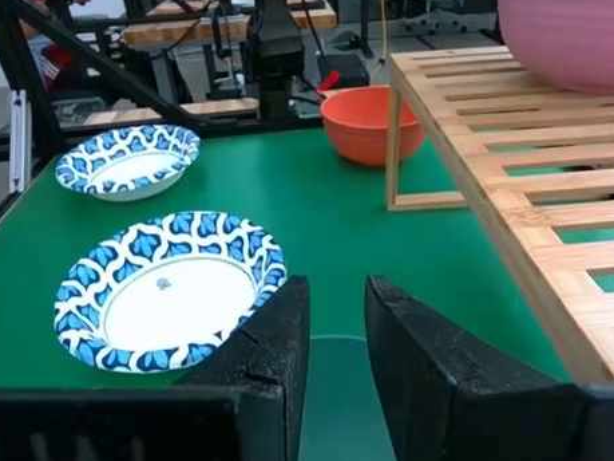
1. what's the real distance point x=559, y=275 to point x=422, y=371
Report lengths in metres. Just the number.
0.108
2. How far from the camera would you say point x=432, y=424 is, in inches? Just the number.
2.7
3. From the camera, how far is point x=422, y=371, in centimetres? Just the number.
7.2
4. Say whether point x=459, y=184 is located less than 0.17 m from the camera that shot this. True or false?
false
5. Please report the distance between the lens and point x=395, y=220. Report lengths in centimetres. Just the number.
47.6
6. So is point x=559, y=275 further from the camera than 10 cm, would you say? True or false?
true
